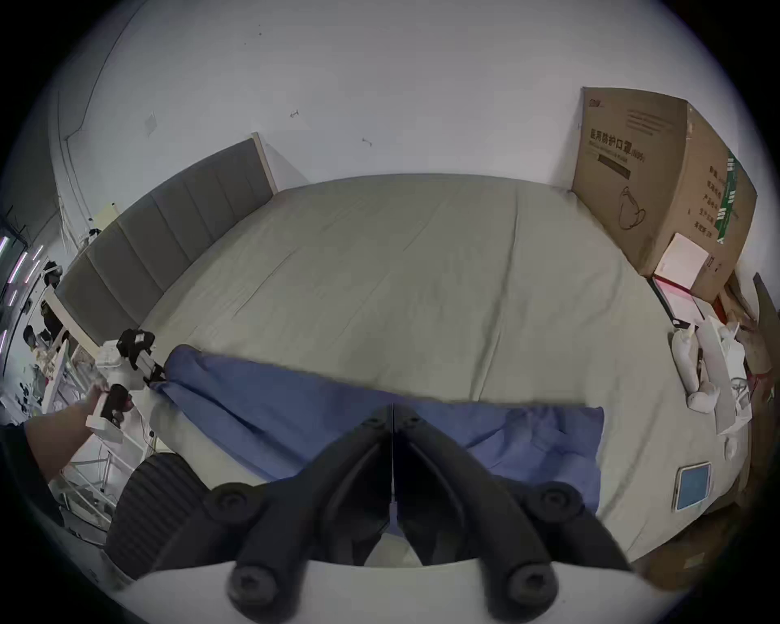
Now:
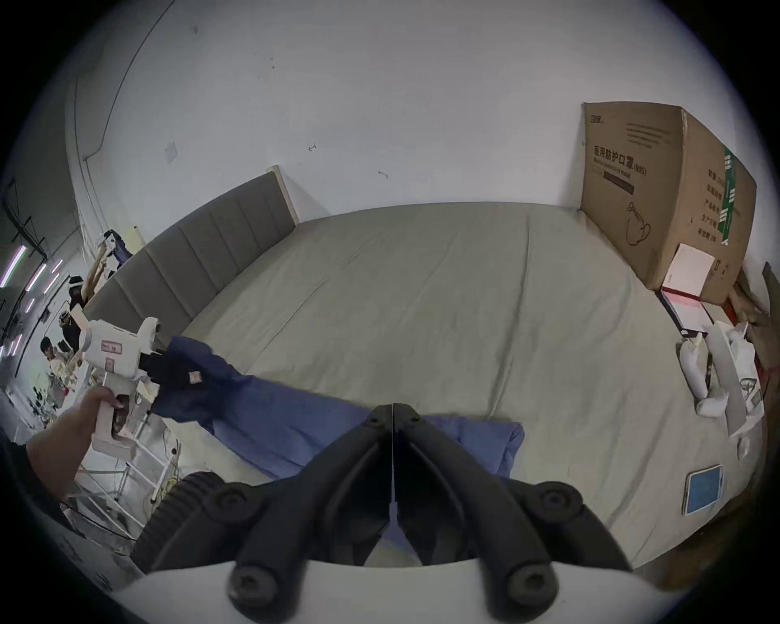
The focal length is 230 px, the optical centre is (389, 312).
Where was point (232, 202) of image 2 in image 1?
[208, 170]
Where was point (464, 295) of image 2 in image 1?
[448, 264]
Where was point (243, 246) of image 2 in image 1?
[218, 215]
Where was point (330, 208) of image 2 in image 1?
[310, 177]
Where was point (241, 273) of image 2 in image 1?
[214, 243]
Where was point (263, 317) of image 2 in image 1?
[233, 286]
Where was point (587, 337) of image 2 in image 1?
[578, 316]
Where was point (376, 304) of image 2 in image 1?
[352, 271]
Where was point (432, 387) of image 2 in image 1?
[411, 361]
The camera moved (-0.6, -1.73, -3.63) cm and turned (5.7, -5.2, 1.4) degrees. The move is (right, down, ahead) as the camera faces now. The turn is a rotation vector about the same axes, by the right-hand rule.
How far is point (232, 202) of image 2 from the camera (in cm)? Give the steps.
Match in image 1: (208, 170)
Lens distortion: too large to triangulate
Depth ≈ 81.1 cm
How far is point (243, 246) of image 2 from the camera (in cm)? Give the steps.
Match in image 1: (218, 215)
Lens distortion: too large to triangulate
Depth ≈ 90.6 cm
